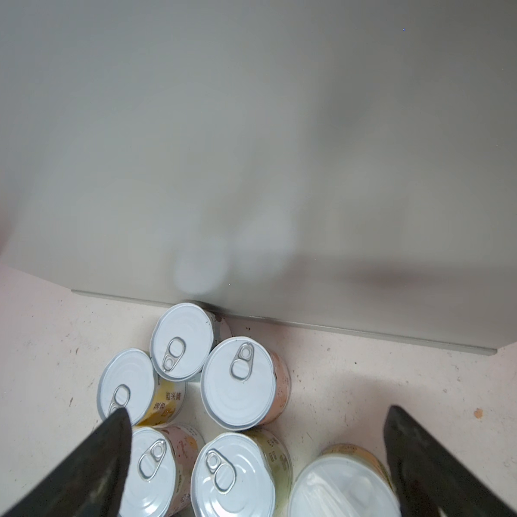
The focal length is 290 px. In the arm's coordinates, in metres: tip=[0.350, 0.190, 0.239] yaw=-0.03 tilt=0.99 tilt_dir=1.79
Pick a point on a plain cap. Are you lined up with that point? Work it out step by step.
Plain cap: at (341, 484)
Going straight down, the gripper lands at: (330, 417)
Error right in the image ~ 0.012 m
Error up in the image ~ -0.036 m
Image right, in the arm's axes = (cos(yaw), sin(yaw)) = (cos(-0.03), sin(-0.03)) = (1.000, -0.030)
Image up, in the arm's axes = (-sin(yaw), cos(yaw)) = (0.030, 1.000)
Move = error right * image right + error up * image up = 0.012 * (1.000, -0.030) + (-0.036) * (0.030, 1.000) = (0.011, -0.036) m
New position = tip + move = (0.350, 0.190) + (0.011, -0.036) = (0.361, 0.154) m
Length of the move = sqrt(0.011**2 + (-0.036)**2) = 0.038 m
Lined up (within 0.02 m)? 0.038 >= 0.02, so no
